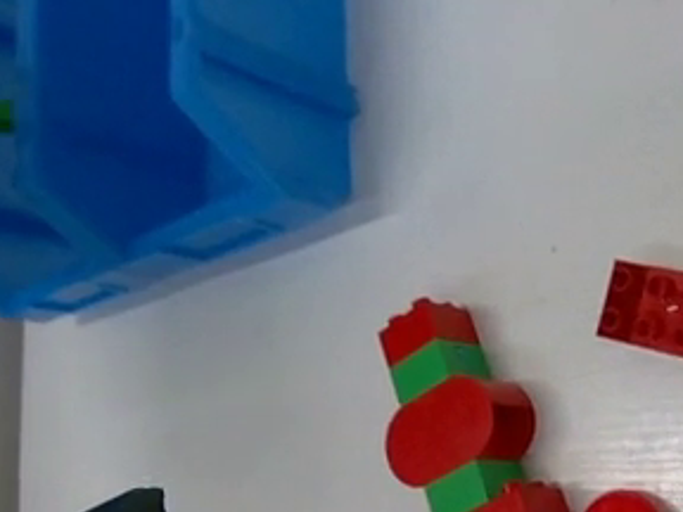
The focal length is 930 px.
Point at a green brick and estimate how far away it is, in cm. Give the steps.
Position in the image: (437, 361)
Edge pixels: (392, 380), (483, 353)
Size in pixels = √((483 - 392)² + (380 - 353)²) = 95 px
Real size ≈ 4.3 cm
Distance from the camera = focal length × real size / size in pixels = 930 × 4.3 / 95 = 42.1 cm
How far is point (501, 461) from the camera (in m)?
0.40
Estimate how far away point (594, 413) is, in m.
0.39
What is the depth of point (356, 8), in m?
0.51
